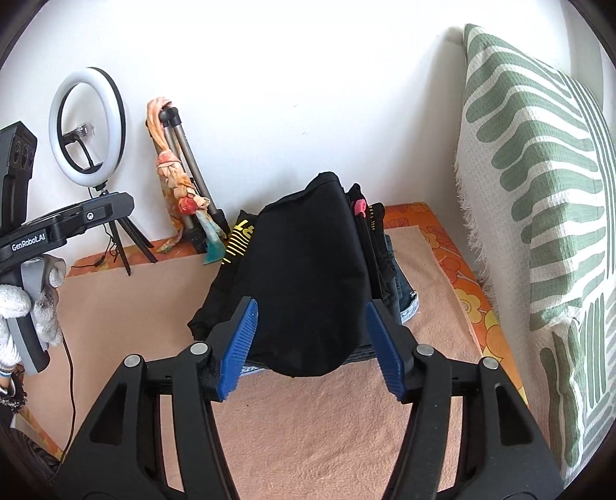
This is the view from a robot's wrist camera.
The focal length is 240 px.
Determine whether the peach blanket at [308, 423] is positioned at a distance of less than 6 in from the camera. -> No
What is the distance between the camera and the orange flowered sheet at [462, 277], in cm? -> 31.4 cm
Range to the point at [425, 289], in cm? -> 31.2 cm
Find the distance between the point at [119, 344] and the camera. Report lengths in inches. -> 11.2 in
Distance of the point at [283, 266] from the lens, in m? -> 0.255 m
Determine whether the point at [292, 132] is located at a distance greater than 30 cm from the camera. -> Yes
